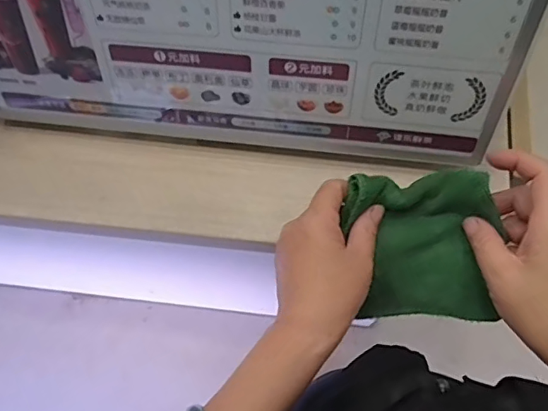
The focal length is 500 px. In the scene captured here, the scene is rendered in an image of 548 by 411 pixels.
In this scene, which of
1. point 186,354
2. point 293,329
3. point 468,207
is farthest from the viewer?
point 186,354

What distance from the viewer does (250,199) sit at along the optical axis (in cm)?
43.5

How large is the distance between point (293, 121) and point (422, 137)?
10.4 cm

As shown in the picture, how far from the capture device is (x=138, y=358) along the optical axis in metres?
1.192

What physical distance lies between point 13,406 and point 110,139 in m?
1.030

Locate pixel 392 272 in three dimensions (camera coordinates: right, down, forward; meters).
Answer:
(0.091, 0.051, 0.386)

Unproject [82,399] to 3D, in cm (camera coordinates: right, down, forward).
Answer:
(-44.9, 45.6, 118.2)

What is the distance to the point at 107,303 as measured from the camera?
4.089ft

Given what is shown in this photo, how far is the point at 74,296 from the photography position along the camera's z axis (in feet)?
4.107

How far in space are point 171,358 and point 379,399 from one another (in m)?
0.954

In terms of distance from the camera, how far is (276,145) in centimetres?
43.0

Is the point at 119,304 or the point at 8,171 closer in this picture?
the point at 8,171

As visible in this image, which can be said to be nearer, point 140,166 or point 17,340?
point 140,166

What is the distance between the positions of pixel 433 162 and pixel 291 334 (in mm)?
198

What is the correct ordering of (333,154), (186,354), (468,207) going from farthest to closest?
1. (186,354)
2. (333,154)
3. (468,207)

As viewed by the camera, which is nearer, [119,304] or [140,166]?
[140,166]

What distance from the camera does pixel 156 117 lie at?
0.429 meters

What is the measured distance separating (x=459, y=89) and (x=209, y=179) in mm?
214

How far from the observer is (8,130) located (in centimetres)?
46.1

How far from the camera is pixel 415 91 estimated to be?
374 mm

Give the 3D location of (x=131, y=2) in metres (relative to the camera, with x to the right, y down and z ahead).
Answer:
(-0.100, -0.142, 0.354)

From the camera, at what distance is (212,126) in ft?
1.397

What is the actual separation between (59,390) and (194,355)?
1.098 ft
